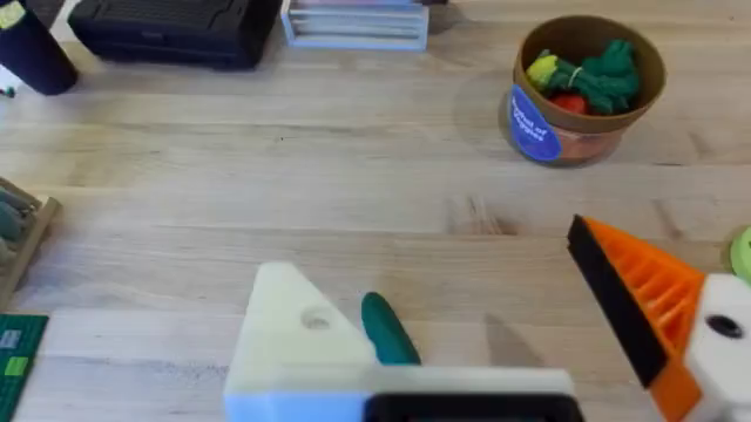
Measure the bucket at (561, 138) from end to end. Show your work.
True size ≈ 13.2 cm
Opposite edges: (522, 45), (624, 130)
Size in the image = √((624 − 522)² + (130 − 45)²) = 133 px
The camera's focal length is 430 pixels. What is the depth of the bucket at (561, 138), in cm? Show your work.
Distance = focal length × true size / size in the image = 430 × 13.2 / 133 = 42.7 cm
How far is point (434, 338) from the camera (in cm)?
40.1
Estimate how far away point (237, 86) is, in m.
0.547
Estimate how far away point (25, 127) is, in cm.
52.9
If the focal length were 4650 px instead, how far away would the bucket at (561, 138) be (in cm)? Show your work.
Distance = focal length × true size / size in the image = 4650 × 13.2 / 133 = 461.5 cm
